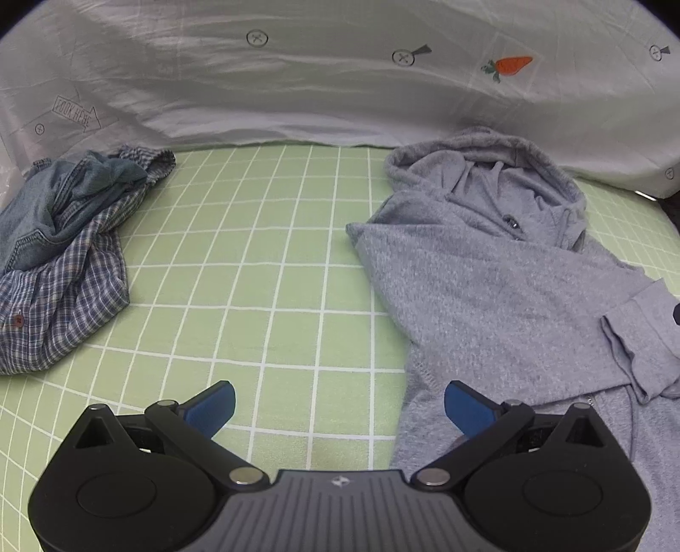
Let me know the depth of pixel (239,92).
Approximately 37 centimeters.
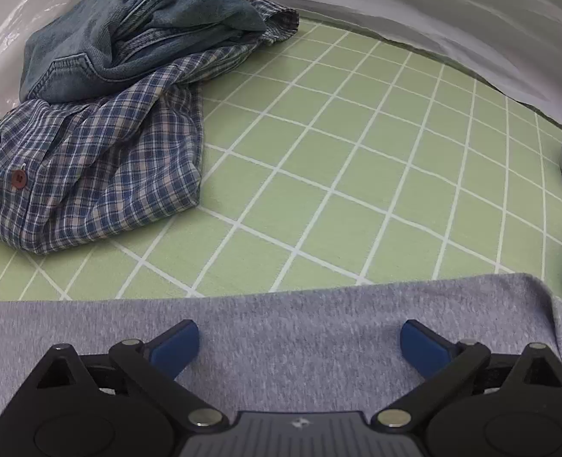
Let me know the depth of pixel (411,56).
Approximately 29 centimeters.
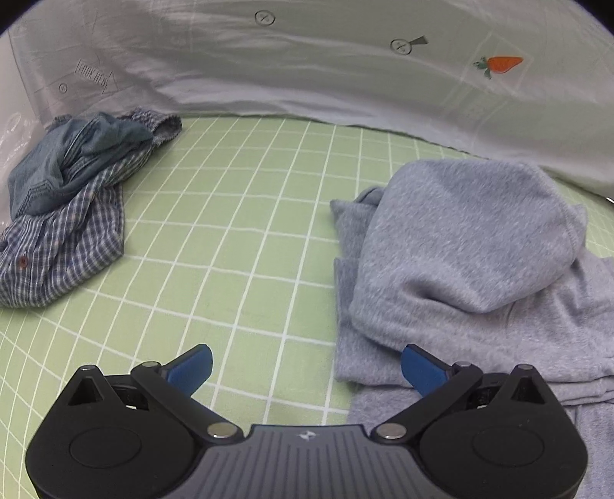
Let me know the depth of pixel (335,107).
Approximately 38 centimeters.
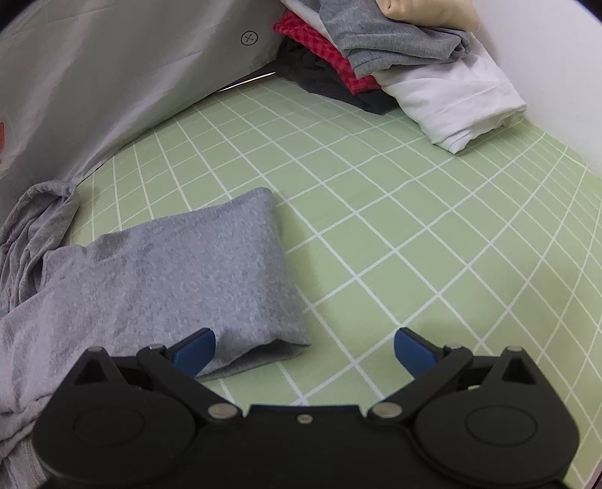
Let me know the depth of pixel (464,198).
Approximately 23 centimeters.
